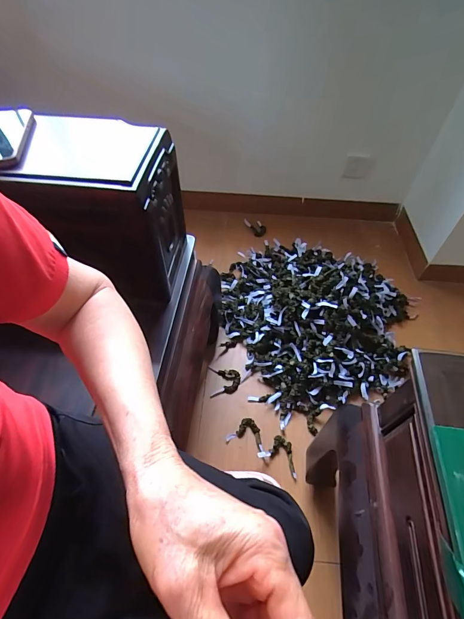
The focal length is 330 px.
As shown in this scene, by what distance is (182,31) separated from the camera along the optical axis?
0.570m

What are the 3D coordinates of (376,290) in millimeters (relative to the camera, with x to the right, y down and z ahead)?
(463, -62, 1071)

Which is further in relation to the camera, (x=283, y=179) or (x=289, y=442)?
(x=283, y=179)

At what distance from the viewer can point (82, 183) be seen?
47.1 cm

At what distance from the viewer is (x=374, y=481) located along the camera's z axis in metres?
0.470

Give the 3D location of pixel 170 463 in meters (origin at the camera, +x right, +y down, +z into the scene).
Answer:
(-0.038, 0.094, 0.204)

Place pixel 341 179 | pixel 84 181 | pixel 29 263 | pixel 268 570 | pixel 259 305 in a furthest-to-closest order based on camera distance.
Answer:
pixel 341 179 → pixel 259 305 → pixel 84 181 → pixel 29 263 → pixel 268 570

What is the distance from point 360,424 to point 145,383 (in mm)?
397

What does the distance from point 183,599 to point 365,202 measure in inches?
56.08

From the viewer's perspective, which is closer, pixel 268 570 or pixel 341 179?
pixel 268 570

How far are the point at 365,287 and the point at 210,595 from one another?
3.308 ft

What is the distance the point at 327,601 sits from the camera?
0.695m

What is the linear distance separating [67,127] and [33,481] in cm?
121.9

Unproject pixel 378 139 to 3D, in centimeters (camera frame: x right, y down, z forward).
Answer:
(45.0, -52.2, 102.5)

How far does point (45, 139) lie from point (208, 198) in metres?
0.625

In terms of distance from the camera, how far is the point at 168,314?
2.225ft

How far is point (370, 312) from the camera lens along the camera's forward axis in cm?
102.4

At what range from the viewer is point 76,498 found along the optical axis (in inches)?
13.77

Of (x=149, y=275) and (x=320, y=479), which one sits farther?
(x=320, y=479)

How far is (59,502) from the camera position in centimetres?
34.9

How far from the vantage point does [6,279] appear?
9.31 inches

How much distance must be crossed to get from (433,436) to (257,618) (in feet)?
0.808

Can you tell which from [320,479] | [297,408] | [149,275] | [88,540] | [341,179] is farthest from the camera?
[341,179]
